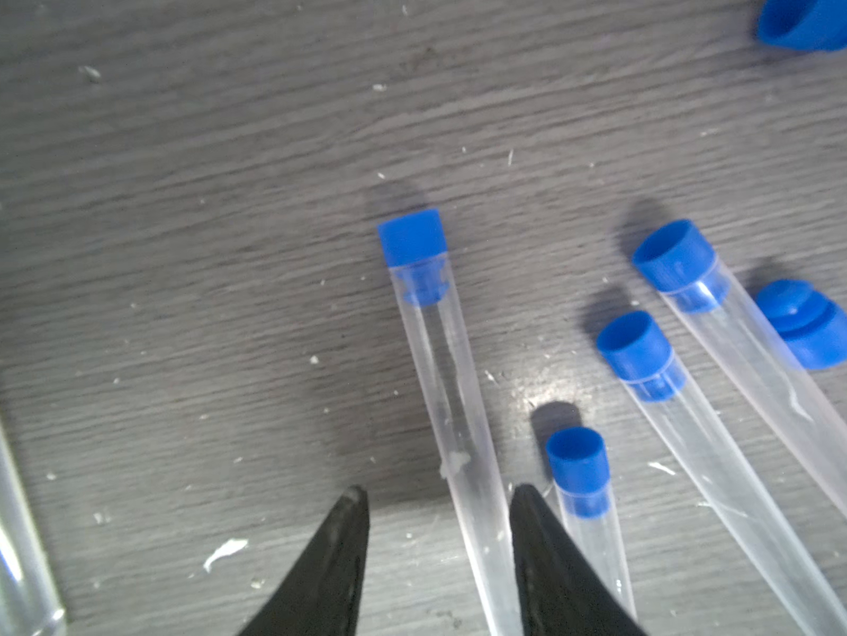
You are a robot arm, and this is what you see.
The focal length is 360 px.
Compute the displacement from the fingertips to the test tube at pixel (411, 235) in the end-effector frame. Answer in a sentence. Reaching the test tube at pixel (411, 235) means the fingers travel 4 millimeters to the left, 64 millimeters up and 20 millimeters forward.
Distance and direction, both horizontal and vertical, from the gripper's aim to the blue stopper at pixel (821, 334)? Answer in a sentence. Getting the TCP in line with the blue stopper at pixel (821, 334) takes 97 millimeters to the right and 43 millimeters up.
How far forward must the end effector still travel before its fingertips draw level with the blue stopper at pixel (821, 334)? Answer in a sentence. The forward distance from the fingertips along the gripper's axis to the blue stopper at pixel (821, 334) is 13 millimeters.
